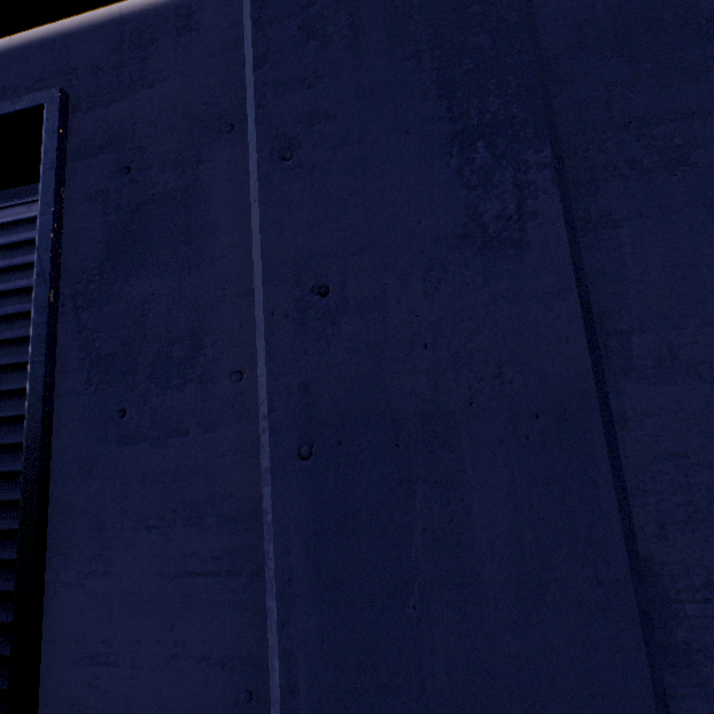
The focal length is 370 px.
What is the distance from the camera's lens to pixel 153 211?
1.53 meters

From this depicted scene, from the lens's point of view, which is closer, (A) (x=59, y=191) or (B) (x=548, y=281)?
(B) (x=548, y=281)

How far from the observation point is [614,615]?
882 mm

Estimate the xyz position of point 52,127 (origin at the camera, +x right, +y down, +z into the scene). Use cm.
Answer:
(-137, -103, 163)

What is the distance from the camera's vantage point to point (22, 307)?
76.4 inches

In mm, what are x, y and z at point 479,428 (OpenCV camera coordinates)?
(329, 193, 993)

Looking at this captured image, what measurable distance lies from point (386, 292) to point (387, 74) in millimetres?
736

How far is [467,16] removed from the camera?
117 centimetres

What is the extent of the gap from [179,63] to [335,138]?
1.03 metres

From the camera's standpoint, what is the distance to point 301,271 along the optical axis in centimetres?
115

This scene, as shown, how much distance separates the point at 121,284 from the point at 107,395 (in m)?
0.46

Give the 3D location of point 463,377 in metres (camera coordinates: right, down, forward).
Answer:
(0.29, 0.06, 1.02)

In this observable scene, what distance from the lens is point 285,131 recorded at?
1.23 m

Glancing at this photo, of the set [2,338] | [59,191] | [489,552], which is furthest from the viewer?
[2,338]

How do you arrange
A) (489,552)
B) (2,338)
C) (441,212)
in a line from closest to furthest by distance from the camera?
1. (489,552)
2. (441,212)
3. (2,338)

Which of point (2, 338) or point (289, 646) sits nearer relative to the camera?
point (289, 646)

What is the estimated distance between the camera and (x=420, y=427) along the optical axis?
3.34 feet

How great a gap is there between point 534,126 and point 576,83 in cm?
44

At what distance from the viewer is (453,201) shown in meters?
1.09

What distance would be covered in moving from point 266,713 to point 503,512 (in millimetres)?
1022

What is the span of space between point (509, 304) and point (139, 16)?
2152mm

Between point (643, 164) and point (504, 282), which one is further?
point (643, 164)

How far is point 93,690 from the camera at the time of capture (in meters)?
1.29
